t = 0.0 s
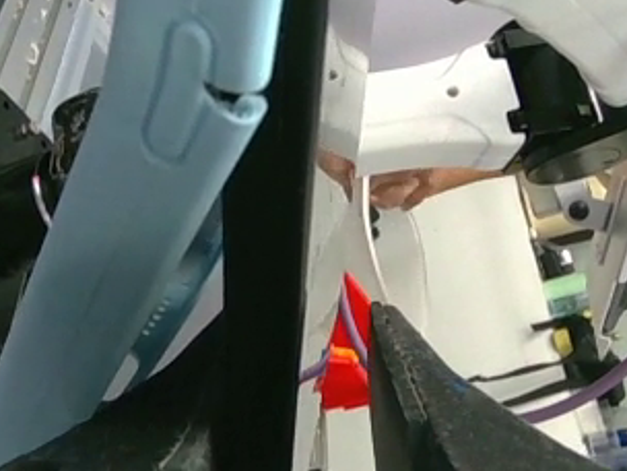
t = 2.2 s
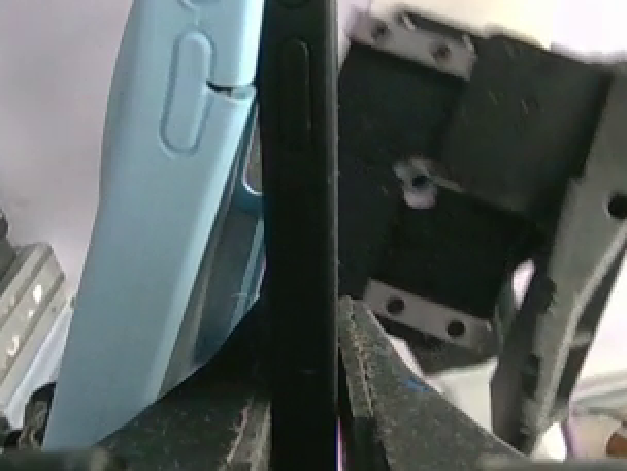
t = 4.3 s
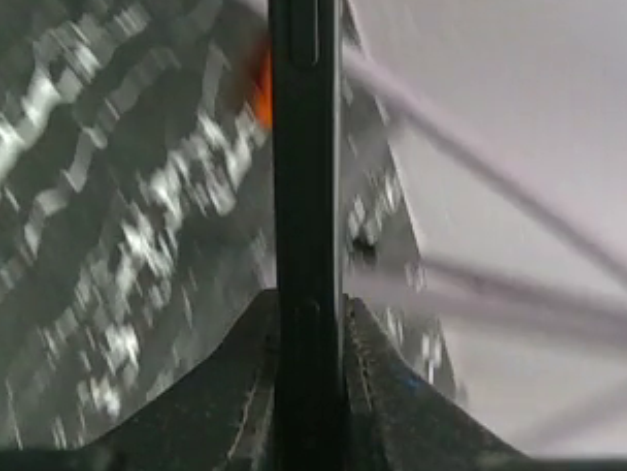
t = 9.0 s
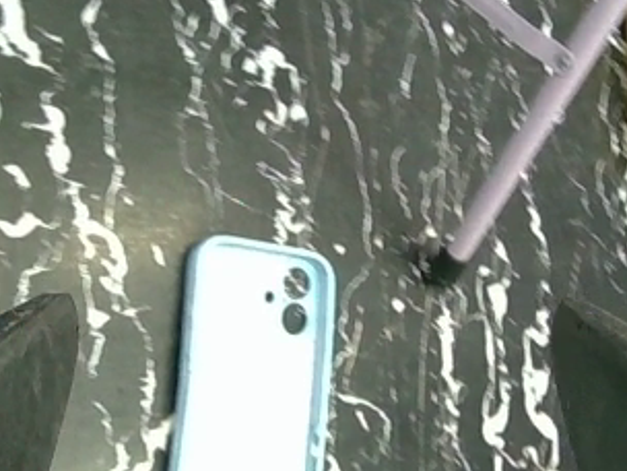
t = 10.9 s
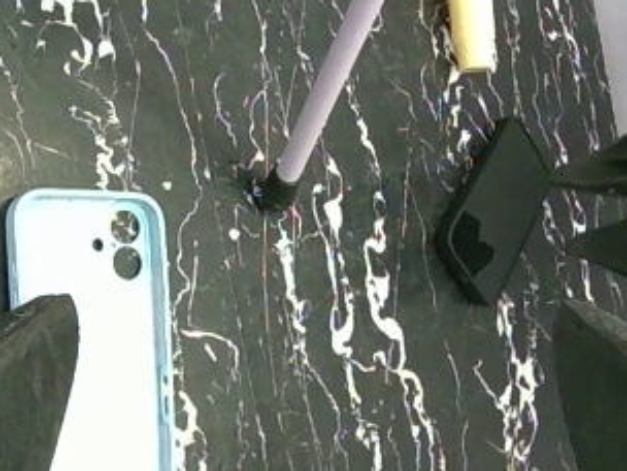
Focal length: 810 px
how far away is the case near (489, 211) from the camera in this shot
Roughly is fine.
24 in
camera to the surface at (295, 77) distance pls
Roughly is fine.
19 in
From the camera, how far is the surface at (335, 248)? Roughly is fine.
19 in
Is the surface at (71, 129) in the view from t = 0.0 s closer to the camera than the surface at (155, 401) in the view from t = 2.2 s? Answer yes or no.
No
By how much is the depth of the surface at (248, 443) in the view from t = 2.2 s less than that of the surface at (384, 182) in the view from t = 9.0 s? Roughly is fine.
14 in
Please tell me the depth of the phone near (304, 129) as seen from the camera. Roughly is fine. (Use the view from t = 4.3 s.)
4 in
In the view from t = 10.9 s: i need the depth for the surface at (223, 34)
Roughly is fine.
18 in
